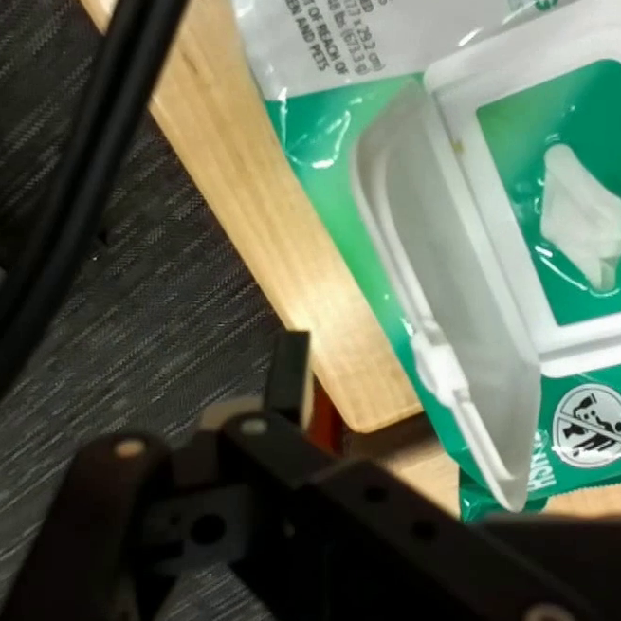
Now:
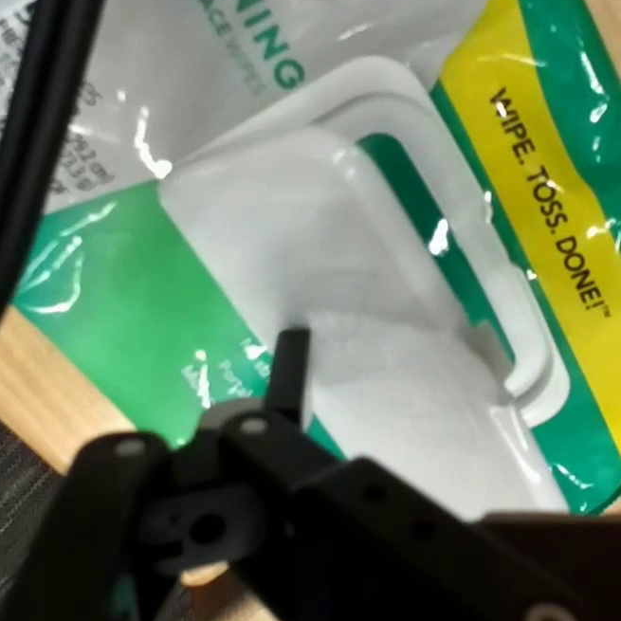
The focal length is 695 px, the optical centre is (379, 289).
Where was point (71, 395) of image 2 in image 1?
[299, 246]
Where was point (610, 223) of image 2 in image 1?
out of view
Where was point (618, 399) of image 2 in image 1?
out of view
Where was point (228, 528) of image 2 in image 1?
on the gripper
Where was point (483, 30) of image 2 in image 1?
out of view
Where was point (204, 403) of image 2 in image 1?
[412, 267]
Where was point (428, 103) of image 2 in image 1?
out of view
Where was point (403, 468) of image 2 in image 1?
[564, 358]
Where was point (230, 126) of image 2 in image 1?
[487, 36]
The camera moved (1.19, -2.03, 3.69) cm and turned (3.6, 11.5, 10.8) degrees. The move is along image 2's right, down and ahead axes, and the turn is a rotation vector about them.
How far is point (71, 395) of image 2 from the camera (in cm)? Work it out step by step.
Match in image 1: (299, 246)
Lens distortion: small
Without the rotation = (299, 246) rotated by (-3.6, -11.5, -10.8) degrees = (150, 319)
Parallax in x = 150 - 71 = 79 px
Pixels from centre = 150 - 379 = -229 px
Depth = (focal length * move right - pixels from centre * move ahead) / parallax = (695 * 1.19 - (-229) * 3.69) / 79 = (827.05 - (-845.01)) / 79 = 1672.06 / 79 = 21.2 cm
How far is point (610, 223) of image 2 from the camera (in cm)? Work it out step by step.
Match in image 1: out of view, so can't triangulate
Estimated depth: about 17.8 cm
